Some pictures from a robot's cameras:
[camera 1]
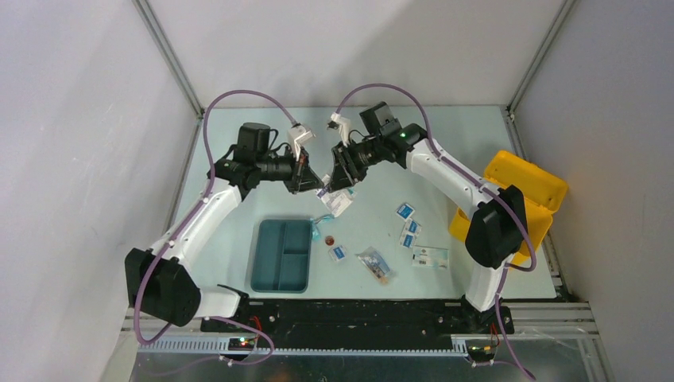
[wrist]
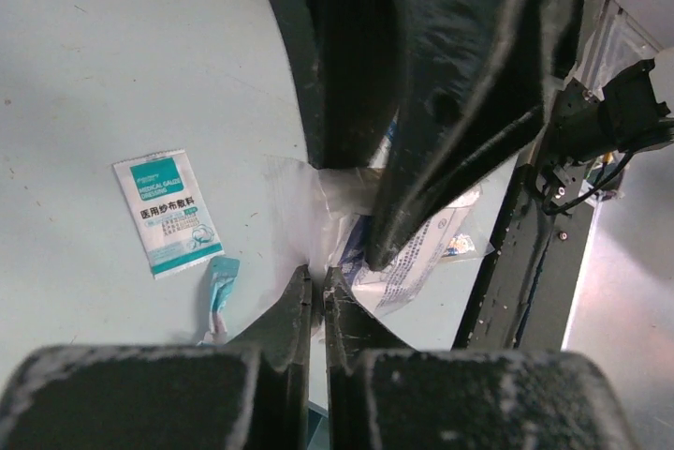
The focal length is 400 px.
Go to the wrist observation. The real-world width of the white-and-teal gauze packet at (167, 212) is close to 5.8 centimetres.
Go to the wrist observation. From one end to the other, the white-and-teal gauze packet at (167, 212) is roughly 10.1 centimetres.
